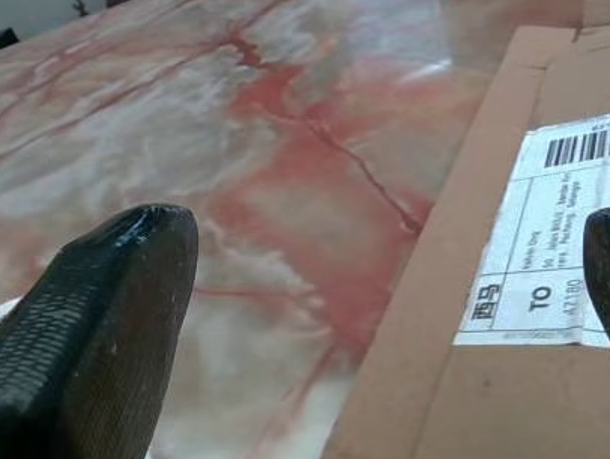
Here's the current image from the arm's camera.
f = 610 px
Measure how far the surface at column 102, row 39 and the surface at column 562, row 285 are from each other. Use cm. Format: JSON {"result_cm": 54.8}
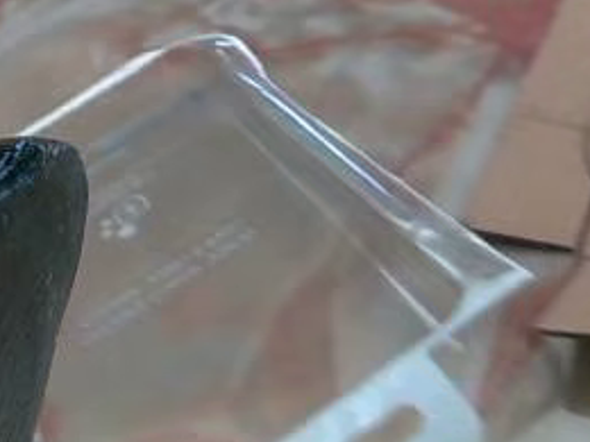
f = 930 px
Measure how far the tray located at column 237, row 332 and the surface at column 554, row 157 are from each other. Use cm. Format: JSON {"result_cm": 8.4}
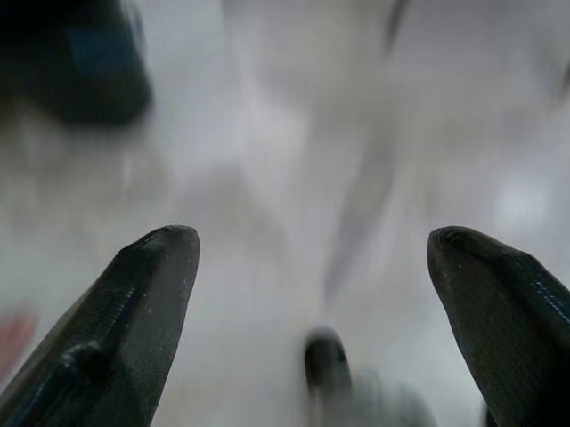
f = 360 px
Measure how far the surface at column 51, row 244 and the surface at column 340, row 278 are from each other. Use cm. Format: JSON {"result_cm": 63.5}
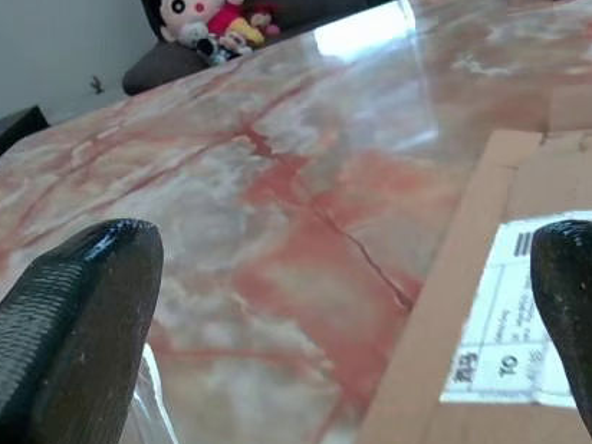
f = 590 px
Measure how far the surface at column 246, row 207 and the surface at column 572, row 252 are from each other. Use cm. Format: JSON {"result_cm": 30.0}
